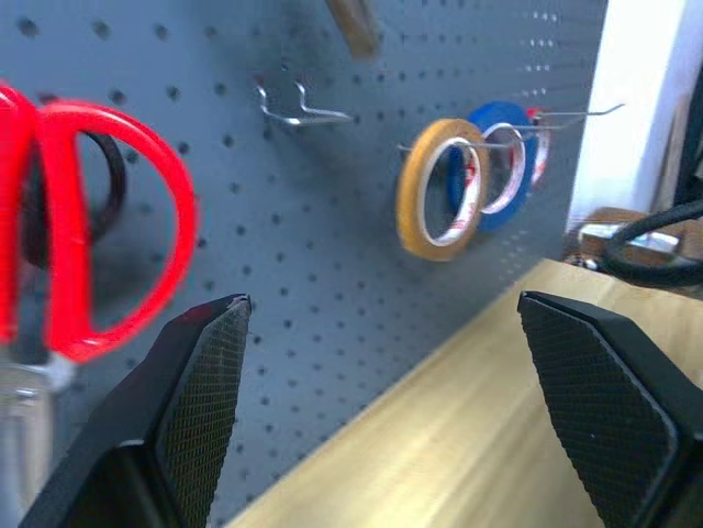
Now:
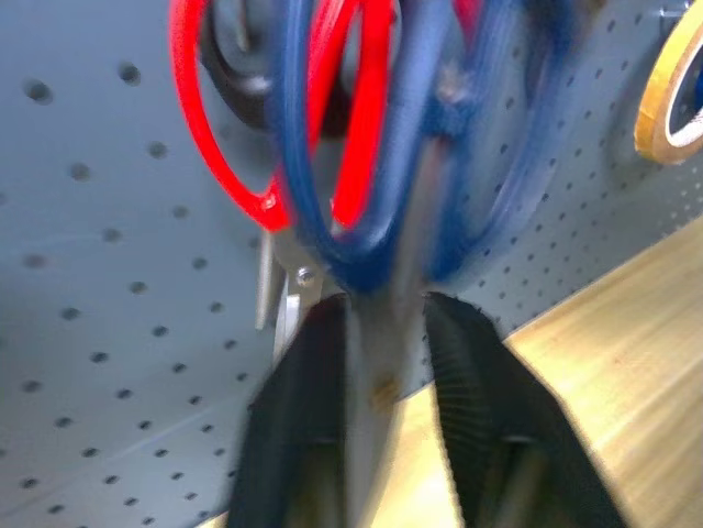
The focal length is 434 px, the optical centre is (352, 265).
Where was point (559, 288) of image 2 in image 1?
[380, 378]
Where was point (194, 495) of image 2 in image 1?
out of view
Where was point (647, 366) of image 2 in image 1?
[461, 440]
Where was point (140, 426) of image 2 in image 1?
out of view
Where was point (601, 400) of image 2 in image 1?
[422, 482]
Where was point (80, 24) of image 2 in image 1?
out of view
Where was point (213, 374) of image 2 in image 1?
out of view
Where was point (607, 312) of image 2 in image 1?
[426, 394]
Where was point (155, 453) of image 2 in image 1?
out of view
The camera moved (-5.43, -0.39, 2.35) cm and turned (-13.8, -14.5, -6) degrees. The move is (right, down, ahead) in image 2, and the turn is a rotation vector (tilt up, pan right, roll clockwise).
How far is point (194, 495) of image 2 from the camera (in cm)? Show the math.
Same point in image 1: out of view, so can't triangulate
Depth by eye ≈ 25.3 cm
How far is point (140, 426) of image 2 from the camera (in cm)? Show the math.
Same point in image 1: out of view, so can't triangulate
Depth by eye ≈ 20.6 cm
